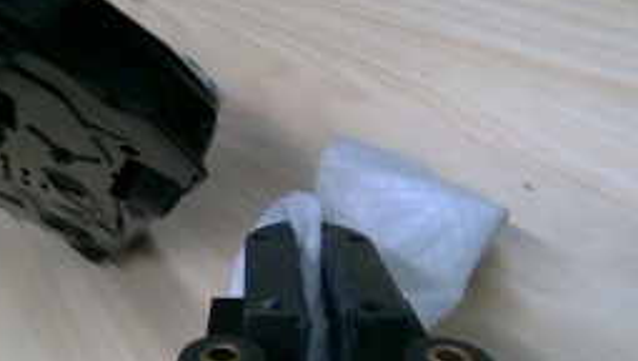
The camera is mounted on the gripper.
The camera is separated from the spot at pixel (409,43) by 193 millimetres.
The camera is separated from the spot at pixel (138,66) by 98 millimetres.
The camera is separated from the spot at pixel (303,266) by 94 millimetres.
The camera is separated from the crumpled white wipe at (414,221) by 99 millimetres.
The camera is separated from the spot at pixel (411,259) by 101 millimetres.
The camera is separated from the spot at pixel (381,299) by 75 millimetres.
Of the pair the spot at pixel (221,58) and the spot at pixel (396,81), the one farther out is the spot at pixel (221,58).
